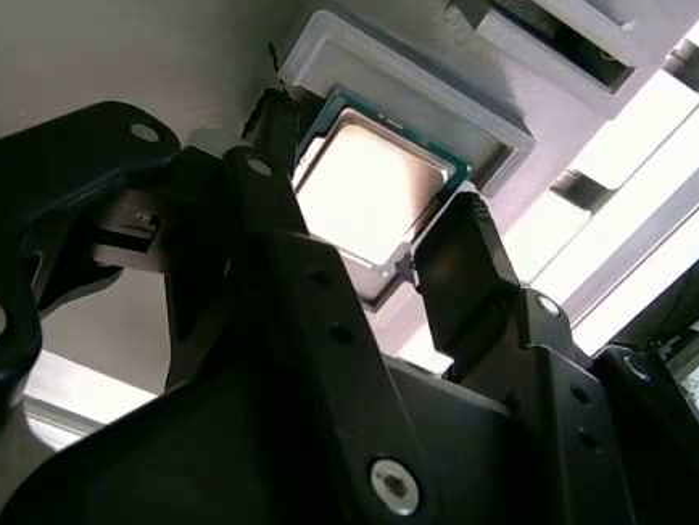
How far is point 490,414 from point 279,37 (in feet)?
0.304

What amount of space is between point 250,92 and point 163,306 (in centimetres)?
7.1

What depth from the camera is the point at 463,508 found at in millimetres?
76

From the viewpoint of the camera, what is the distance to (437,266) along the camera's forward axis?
5.75 inches

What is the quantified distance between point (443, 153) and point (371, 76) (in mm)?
25

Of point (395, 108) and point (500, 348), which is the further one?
point (395, 108)

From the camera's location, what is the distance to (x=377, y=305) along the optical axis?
0.170 metres

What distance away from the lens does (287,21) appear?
0.449ft

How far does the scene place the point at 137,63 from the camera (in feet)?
0.464

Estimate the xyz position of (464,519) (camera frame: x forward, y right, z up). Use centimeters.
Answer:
(7.4, 1.3, -2.9)

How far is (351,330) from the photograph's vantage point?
0.273 ft

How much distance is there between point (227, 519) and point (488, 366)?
62 millimetres

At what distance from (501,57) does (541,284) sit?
0.246 feet

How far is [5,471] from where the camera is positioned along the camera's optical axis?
6.2cm

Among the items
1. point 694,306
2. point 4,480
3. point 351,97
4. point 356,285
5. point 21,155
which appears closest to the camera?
point 4,480

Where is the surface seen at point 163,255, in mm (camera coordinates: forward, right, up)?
(111, -33, 1)

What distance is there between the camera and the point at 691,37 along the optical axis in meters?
0.148

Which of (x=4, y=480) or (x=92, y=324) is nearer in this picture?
(x=4, y=480)

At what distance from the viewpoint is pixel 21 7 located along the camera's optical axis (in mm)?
133

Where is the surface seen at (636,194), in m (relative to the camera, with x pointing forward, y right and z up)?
(0.173, 0.078, 0.019)

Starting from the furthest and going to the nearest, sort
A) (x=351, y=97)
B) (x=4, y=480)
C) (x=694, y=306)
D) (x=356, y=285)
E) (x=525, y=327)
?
(x=694, y=306), (x=356, y=285), (x=351, y=97), (x=525, y=327), (x=4, y=480)

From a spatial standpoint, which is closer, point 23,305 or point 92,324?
point 23,305

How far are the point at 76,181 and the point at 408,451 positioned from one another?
58mm
